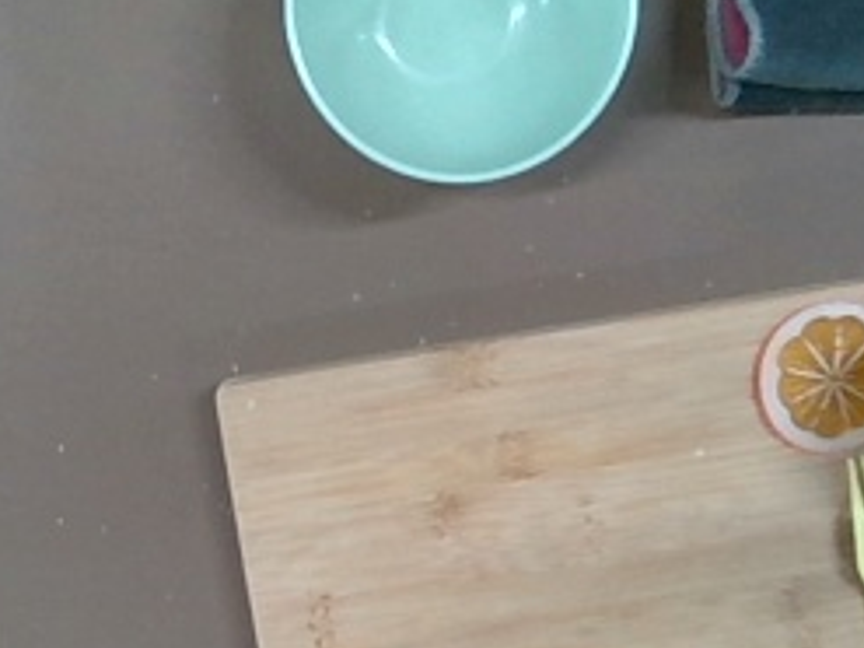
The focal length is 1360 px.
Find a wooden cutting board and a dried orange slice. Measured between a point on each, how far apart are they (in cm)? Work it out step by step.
Wooden cutting board: pixel (557, 600), depth ≈ 52.8 cm
Dried orange slice: pixel (830, 355), depth ≈ 50.9 cm
Gap in the image plane ≈ 13.8 cm
Depth gap = 52.8 − 50.9 = 1.9 cm
Straight-line distance = √(gap in the image plane² + depth gap²) = √(13.8² + 1.9²) = 13.9 cm
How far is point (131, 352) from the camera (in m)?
0.53
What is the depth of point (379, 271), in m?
0.52
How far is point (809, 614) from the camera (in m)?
0.53
